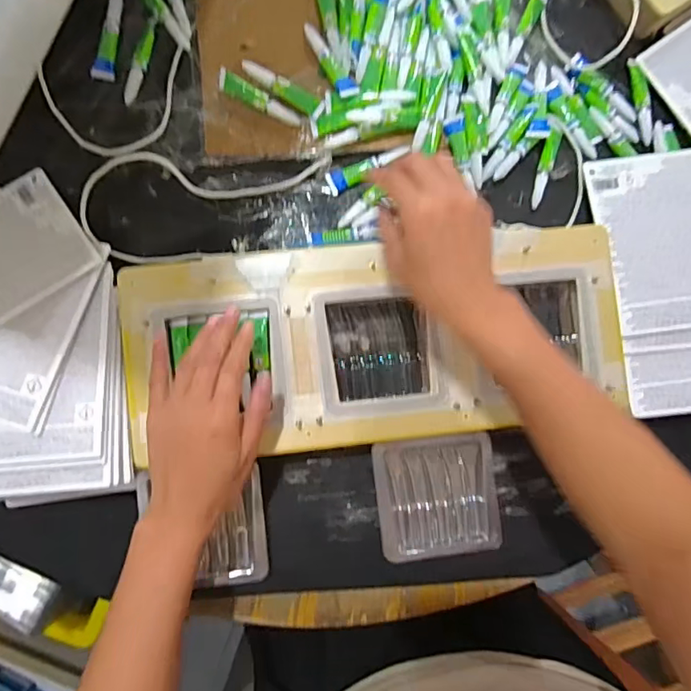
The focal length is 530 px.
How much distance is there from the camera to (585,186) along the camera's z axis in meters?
0.502

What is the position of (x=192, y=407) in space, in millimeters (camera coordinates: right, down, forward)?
(-107, 44, 371)

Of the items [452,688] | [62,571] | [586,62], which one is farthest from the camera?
[586,62]

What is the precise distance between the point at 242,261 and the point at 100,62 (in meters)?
0.233

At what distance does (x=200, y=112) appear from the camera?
1.598 feet

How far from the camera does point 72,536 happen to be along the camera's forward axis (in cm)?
45.2

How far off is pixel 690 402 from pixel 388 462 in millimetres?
271

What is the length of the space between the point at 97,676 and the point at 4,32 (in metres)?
0.413

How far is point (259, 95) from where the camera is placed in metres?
0.475

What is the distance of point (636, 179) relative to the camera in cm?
49.5

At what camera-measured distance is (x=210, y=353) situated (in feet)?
1.298

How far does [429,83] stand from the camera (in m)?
0.490

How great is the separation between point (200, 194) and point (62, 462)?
25.8 cm

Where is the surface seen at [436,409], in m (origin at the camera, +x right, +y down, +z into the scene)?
(0.078, 0.055, 0.454)

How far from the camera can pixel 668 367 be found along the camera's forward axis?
1.540 ft

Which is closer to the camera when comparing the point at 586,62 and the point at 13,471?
the point at 13,471

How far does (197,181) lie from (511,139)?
11.58 inches

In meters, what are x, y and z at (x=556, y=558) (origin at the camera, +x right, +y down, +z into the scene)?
(0.194, 0.195, 0.485)

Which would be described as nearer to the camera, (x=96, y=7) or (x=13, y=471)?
(x=13, y=471)

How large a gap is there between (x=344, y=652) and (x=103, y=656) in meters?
0.243

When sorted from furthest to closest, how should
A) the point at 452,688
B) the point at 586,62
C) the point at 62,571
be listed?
the point at 586,62
the point at 62,571
the point at 452,688

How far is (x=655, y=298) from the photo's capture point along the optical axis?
477 mm
